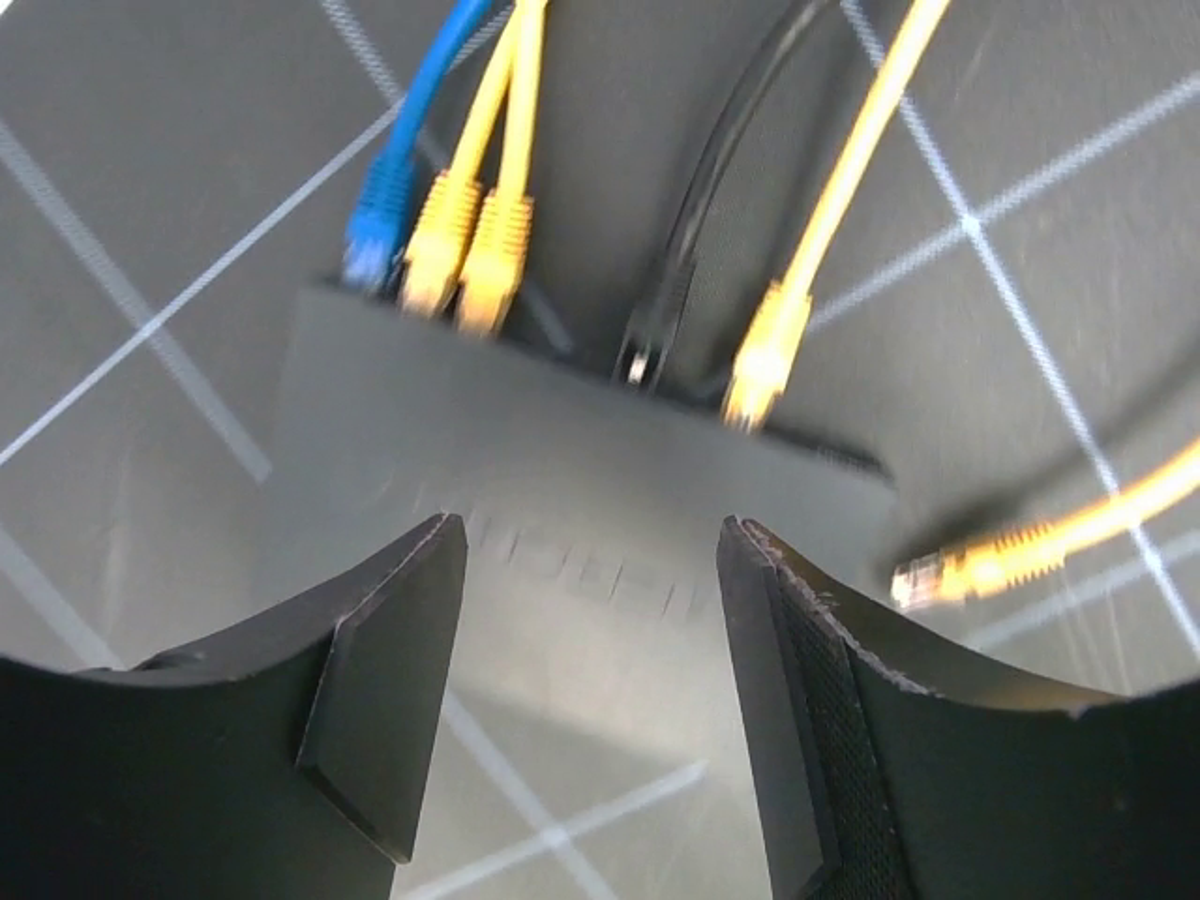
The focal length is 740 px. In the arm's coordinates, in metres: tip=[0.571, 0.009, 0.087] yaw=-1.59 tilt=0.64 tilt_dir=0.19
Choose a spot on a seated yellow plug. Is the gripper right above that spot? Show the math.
Seated yellow plug: pixel (760, 366)
Where the gripper would land: (616, 481)
Error right in the image ≈ 0.035 m
Error up in the image ≈ 0.030 m
Image right, in the arm's axes = (cos(yaw), sin(yaw)) = (cos(-1.59), sin(-1.59)) = (-0.019, -1.000)
Image up, in the arm's axes = (-sin(yaw), cos(yaw)) = (1.000, -0.019)
Move = error right × image right + error up × image up = 0.035 × (-0.019, -1.000) + 0.030 × (1.000, -0.019) = (0.029, -0.036) m
Goal = tip + move = (0.571, 0.009) + (0.029, -0.036) = (0.600, -0.027) m
Distance to move = √(0.029² + (-0.036)²) = 0.046 m
Lined up (within 0.02 m)? 0.046 ≥ 0.02, so no
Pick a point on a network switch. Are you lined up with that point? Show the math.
Network switch: pixel (544, 441)
Where the gripper would land: (616, 481)
Error right in the image ≈ -0.018 m
Error up in the image ≈ 0.010 m
Image right, in the arm's axes = (cos(yaw), sin(yaw)) = (cos(-1.59), sin(-1.59)) = (-0.019, -1.000)
Image up, in the arm's axes = (-sin(yaw), cos(yaw)) = (1.000, -0.019)
Move = error right × image right + error up × image up = -0.018 × (-0.019, -1.000) + 0.010 × (1.000, -0.019) = (0.010, 0.018) m
Goal = tip + move = (0.571, 0.009) + (0.010, 0.018) = (0.581, 0.027) m
Distance to move = √(0.010² + 0.018²) = 0.021 m
Lined up (within 0.02 m)? 0.021 ≥ 0.02, so no
